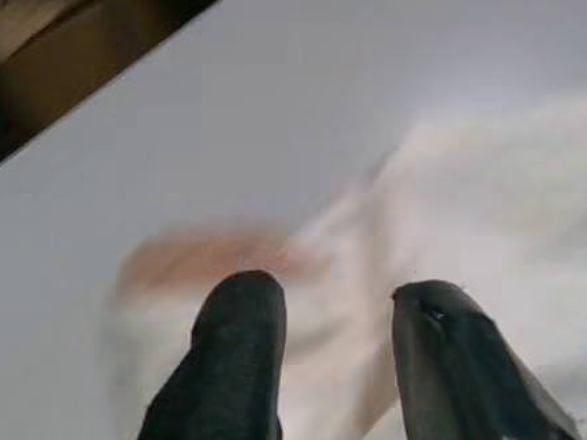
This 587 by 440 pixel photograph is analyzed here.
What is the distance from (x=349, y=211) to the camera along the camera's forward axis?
32.1 centimetres

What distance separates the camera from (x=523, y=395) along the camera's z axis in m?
0.063

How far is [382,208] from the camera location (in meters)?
0.306

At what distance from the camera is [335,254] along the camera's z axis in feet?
0.965

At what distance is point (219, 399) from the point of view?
0.208 ft

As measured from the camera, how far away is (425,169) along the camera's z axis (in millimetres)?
318

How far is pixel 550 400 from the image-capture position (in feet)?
0.212

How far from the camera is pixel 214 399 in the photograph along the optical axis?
0.207ft
